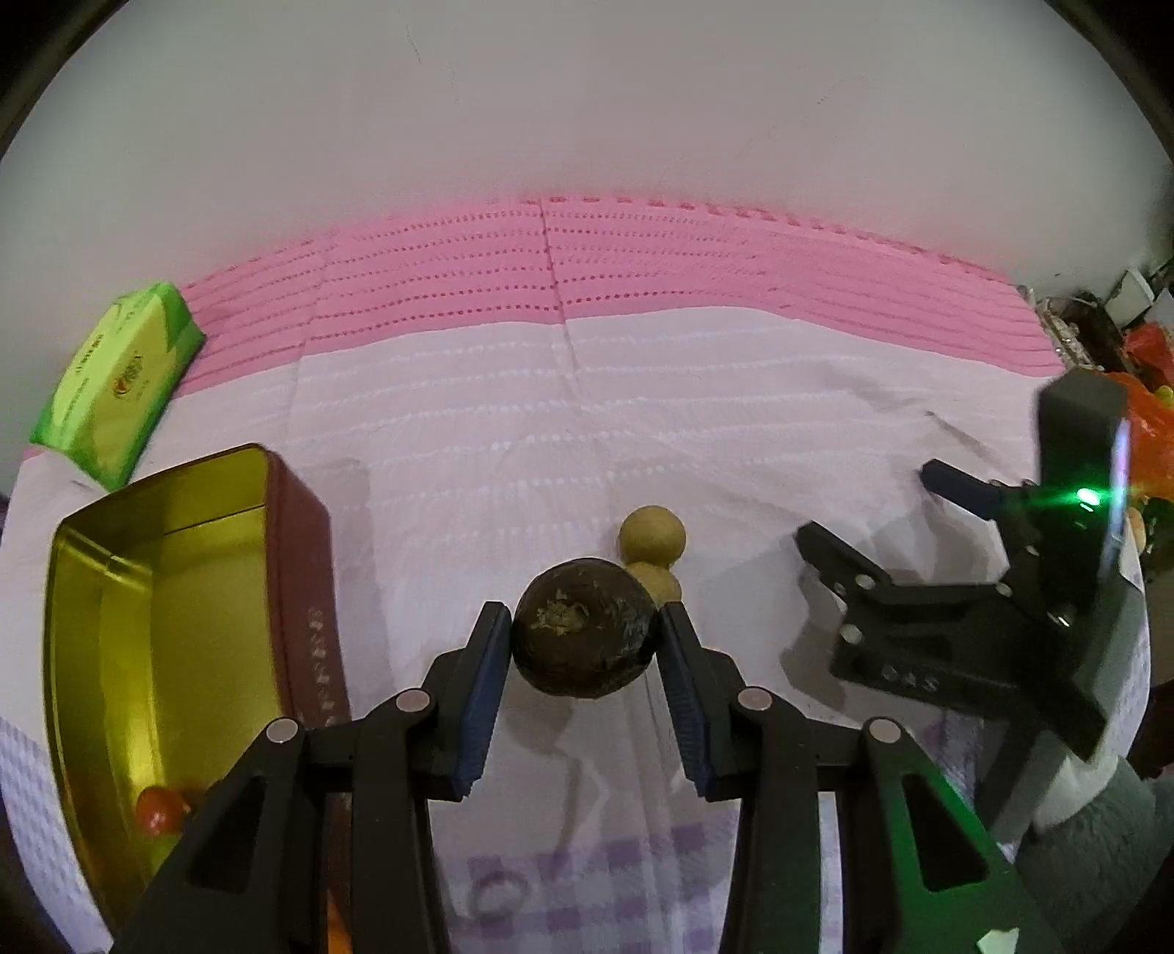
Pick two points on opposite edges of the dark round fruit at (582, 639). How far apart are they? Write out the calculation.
True span ≈ 3.8 cm
Edges: (577, 698), (591, 557)
Apparent span = √((591 − 577)² + (698 − 557)²) = 142 px
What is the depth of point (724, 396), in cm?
22.1
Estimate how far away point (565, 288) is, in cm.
24.7
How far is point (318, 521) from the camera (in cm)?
16.8
